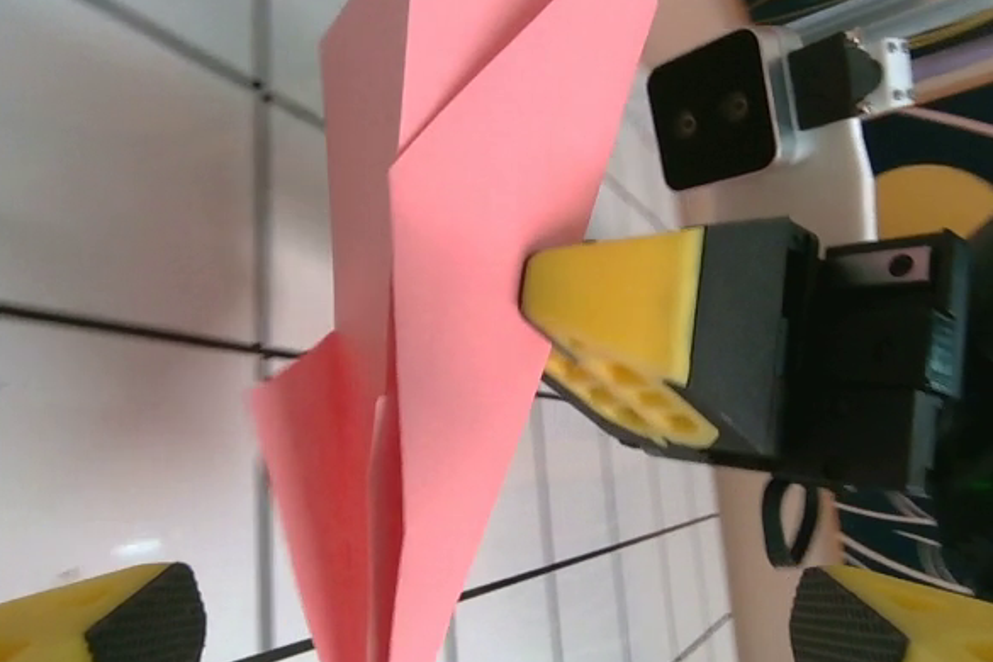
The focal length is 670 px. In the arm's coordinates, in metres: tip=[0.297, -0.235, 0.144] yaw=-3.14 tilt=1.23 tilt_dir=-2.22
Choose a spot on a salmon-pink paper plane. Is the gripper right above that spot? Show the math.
Salmon-pink paper plane: pixel (481, 60)
Spot straight below the gripper: (11, 605)
Offset right in the picture ≈ 0.004 m
Offset up in the picture ≈ 0.106 m
Picture right, in the arm's axes = (cos(yaw), sin(yaw)) = (cos(-3.14), sin(-3.14)) = (-1.000, -0.002)
Picture up, in the arm's axes = (-sin(yaw), cos(yaw)) = (0.002, -1.000)
Move = offset right · picture right + offset up · picture up = 0.004 · (-1.000, -0.002) + 0.106 · (0.002, -1.000) = (-0.004, -0.106) m
Goal = tip + move = (0.297, -0.235) + (-0.004, -0.106) = (0.293, -0.341) m
Length of the move = √((-0.004)² + (-0.106)²) = 0.106 m
Lined up (within 0.02 m)? 0.106 ≥ 0.02, so no
